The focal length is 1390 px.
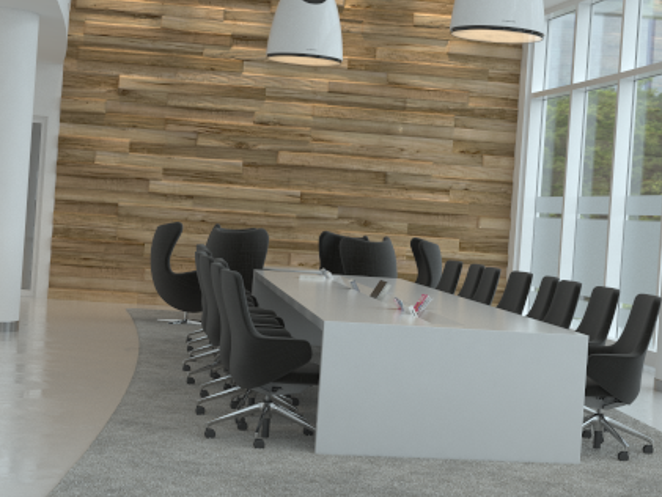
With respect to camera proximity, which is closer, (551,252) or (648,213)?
(648,213)

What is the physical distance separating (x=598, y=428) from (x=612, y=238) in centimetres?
773

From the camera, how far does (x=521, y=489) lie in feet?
22.7

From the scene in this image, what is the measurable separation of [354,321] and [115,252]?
37.4 feet

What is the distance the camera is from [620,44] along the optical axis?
15.8m

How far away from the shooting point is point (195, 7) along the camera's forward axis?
1870 centimetres

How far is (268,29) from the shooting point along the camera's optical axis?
1878cm

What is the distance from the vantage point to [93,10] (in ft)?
61.1

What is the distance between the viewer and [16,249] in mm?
13678

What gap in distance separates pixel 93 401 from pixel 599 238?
344 inches

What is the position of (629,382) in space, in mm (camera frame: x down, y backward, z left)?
(788, -8087, -1751)

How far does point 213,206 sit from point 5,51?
571 cm

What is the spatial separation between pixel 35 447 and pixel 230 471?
1132 mm

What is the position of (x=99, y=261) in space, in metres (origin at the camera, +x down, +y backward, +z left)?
(0.17, -18.72, 3.05)

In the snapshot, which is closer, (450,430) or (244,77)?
(450,430)

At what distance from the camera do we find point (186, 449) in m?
7.55

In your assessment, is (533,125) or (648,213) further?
(533,125)

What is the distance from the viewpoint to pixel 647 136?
15242 mm

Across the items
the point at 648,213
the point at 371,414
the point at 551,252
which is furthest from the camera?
the point at 551,252

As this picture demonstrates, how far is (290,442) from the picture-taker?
795cm

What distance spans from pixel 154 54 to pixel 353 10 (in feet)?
8.92

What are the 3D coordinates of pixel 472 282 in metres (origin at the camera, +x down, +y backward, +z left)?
(0.32, -13.01, -1.33)

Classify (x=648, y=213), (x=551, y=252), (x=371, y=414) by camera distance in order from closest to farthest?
(x=371, y=414), (x=648, y=213), (x=551, y=252)
